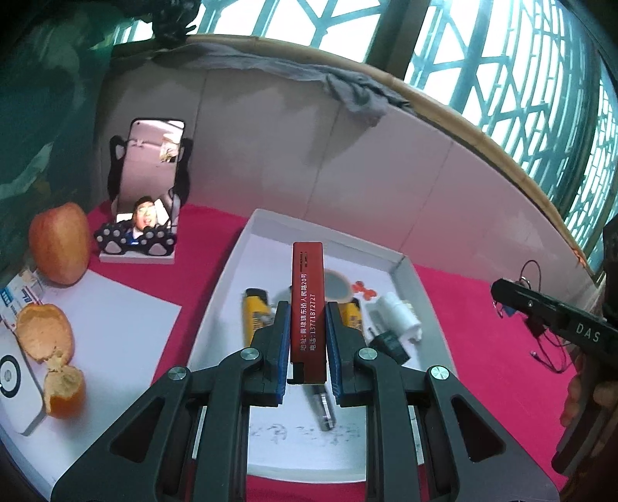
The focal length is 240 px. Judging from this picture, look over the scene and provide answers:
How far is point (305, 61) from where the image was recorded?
0.842 ft

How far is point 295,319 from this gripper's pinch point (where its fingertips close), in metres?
0.019

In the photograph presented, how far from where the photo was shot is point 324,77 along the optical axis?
0.254 meters

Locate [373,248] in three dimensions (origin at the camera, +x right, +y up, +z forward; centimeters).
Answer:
(10.6, 0.9, 36.2)

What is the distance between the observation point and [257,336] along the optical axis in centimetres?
9.2

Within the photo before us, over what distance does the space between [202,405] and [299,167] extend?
0.326 metres

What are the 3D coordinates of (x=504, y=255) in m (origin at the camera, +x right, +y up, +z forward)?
(0.511, -0.005, 0.455)

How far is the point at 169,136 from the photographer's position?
227mm

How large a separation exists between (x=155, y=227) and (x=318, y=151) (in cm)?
24.0

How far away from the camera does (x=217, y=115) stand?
0.919 feet

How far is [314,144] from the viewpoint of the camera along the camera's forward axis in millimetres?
315

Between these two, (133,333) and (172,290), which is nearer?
(133,333)

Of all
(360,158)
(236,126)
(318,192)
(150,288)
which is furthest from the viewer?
(318,192)

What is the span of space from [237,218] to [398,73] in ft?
1.344

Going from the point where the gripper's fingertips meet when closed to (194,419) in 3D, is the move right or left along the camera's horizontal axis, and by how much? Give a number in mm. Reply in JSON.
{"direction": "left", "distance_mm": 37}

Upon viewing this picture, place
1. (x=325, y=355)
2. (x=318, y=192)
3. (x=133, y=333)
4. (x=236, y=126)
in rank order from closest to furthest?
(x=325, y=355)
(x=133, y=333)
(x=236, y=126)
(x=318, y=192)

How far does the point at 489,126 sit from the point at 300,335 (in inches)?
30.54

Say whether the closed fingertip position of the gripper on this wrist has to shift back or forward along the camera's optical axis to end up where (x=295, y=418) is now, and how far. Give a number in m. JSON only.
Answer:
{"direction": "forward", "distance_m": 0.031}

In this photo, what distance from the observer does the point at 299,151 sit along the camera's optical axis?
321mm

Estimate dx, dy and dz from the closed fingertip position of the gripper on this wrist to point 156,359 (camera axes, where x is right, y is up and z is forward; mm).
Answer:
(-127, -55, 29)

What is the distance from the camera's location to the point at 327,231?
348 mm

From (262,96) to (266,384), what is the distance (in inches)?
12.98

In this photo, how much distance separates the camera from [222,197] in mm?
354

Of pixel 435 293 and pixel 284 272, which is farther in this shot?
pixel 435 293

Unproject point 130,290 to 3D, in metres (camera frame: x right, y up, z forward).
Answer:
(-0.183, -0.038, 0.198)

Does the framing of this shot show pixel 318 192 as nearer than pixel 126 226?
No

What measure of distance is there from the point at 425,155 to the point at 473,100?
0.426 m
